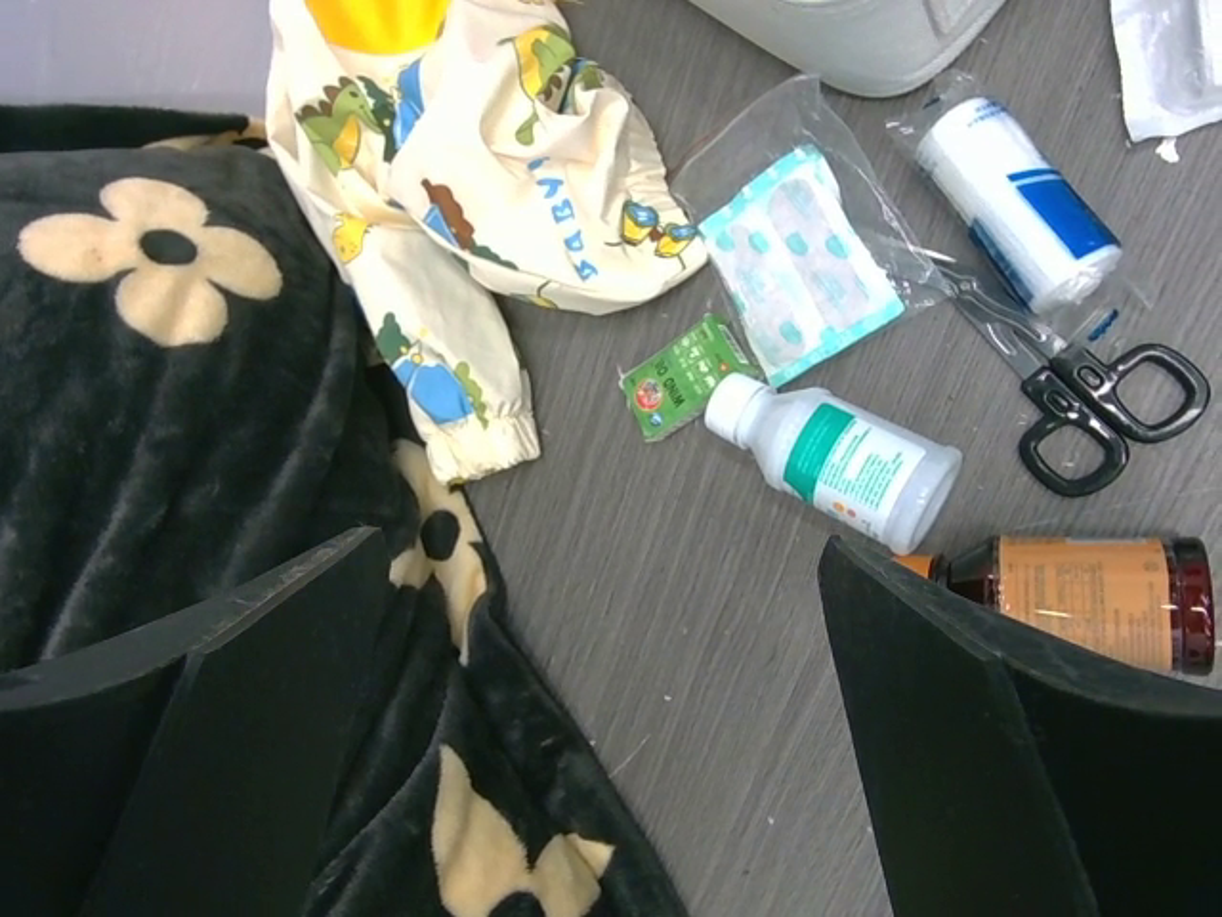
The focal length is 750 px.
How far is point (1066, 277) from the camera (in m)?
0.25
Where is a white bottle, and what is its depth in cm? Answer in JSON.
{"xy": [875, 476], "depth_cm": 27.7}
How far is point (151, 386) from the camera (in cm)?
31.5
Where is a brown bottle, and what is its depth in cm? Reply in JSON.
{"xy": [1127, 600], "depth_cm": 23.5}
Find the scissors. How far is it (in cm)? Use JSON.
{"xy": [1072, 383], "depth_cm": 27.6}
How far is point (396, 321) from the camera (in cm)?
38.4
